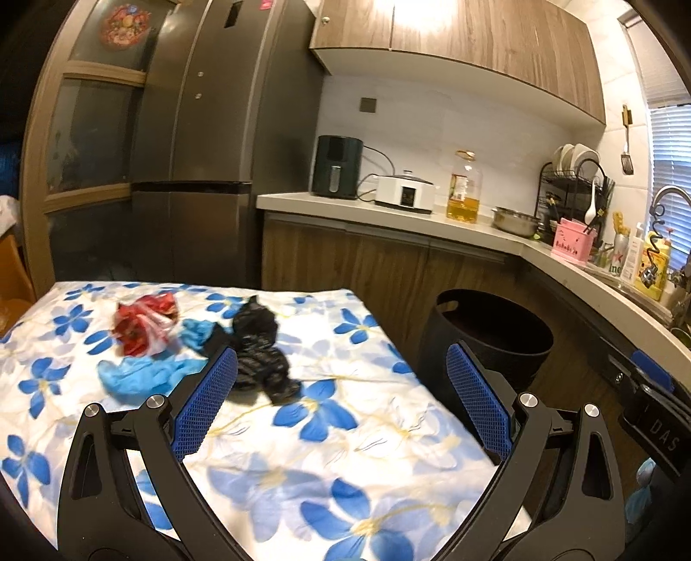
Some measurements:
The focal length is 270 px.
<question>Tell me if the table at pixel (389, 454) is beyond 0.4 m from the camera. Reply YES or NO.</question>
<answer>NO</answer>
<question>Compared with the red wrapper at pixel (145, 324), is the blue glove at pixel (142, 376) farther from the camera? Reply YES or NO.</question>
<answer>NO</answer>
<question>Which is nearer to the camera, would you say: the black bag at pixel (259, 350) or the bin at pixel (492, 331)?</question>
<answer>The closer one is the black bag.</answer>
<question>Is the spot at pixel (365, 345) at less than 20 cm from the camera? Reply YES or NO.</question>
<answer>NO</answer>
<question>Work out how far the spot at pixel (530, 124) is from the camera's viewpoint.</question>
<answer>Approximately 102.4 cm.</answer>
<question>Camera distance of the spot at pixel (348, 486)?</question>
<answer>I'd estimate 17.2 cm.</answer>
